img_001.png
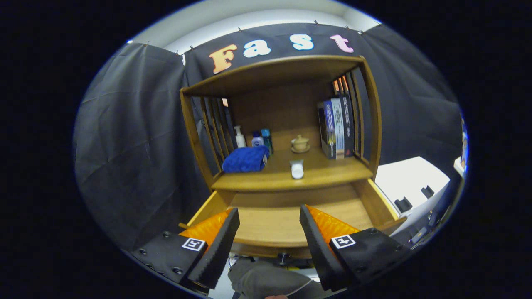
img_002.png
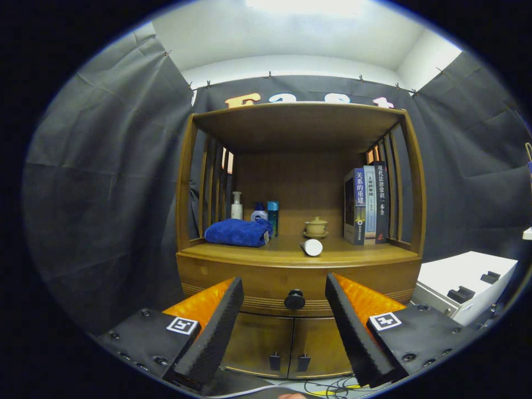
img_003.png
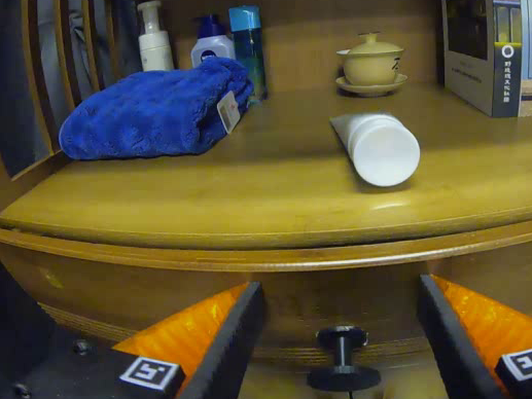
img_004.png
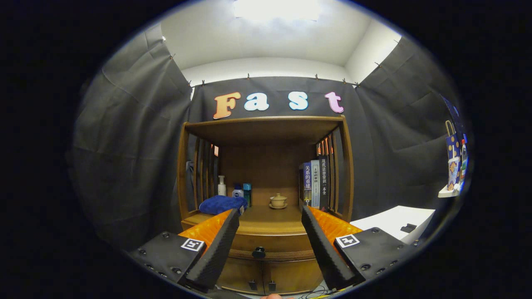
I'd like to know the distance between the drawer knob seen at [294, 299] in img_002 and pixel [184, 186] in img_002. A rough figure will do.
roughly 15 in
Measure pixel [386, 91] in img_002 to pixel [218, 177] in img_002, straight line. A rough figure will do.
roughly 62 in
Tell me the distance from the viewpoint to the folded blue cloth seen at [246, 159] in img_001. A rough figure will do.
roughly 20 in
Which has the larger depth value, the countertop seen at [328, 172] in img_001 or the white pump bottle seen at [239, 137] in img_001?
the white pump bottle
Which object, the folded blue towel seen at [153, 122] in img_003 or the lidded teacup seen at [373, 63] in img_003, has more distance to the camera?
the lidded teacup
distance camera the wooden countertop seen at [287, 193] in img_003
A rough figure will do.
roughly 8 in
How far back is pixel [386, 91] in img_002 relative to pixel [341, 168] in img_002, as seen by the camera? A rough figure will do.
roughly 13 in
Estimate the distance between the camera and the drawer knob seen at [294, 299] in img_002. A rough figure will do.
roughly 11 in
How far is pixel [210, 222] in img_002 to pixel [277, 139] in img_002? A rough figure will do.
roughly 15 in
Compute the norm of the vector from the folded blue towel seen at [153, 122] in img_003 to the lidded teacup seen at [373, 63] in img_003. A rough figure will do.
roughly 10 in
